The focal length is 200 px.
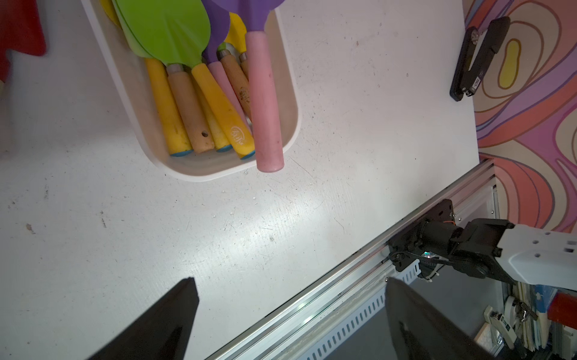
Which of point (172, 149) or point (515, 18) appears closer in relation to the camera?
point (172, 149)

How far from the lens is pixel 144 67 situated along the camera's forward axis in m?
0.219

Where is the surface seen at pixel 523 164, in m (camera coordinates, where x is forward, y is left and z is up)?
(0.492, -0.573, 0.029)

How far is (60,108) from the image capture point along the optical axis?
7.87 inches

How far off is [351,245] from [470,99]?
17.34 inches

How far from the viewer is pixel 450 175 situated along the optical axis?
0.471m

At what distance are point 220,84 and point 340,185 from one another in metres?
0.233

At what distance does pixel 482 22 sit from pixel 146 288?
2.640 ft

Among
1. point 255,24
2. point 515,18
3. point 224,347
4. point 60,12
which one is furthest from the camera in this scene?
point 515,18

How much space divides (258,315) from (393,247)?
27.7 cm

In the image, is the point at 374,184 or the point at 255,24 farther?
the point at 374,184

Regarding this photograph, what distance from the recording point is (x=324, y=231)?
1.116ft

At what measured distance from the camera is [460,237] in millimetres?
353

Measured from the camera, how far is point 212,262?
0.271m

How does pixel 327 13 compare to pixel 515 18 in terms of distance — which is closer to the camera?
pixel 327 13

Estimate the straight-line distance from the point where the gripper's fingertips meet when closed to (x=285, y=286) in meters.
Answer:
0.251

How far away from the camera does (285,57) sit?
0.732 ft

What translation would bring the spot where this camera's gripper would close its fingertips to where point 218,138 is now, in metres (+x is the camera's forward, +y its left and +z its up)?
(0.130, 0.080, 0.091)

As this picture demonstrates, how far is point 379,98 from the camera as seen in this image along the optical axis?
36.6 cm

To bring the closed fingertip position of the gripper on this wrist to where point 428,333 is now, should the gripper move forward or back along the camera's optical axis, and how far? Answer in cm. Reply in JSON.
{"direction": "back", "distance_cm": 2.7}

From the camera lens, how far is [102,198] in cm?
21.9

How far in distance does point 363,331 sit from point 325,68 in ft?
1.491

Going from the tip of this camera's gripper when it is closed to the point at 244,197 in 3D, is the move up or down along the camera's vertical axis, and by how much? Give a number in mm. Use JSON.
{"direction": "up", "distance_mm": 23}

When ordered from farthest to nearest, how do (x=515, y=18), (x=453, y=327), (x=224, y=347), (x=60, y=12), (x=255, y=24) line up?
(x=515, y=18) > (x=224, y=347) > (x=60, y=12) > (x=255, y=24) > (x=453, y=327)

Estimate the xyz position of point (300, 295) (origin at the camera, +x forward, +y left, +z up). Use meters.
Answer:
(0.334, -0.018, -0.184)

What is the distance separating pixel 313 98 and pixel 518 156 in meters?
0.560

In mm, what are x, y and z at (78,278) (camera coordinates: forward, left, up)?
(216, 226, -102)
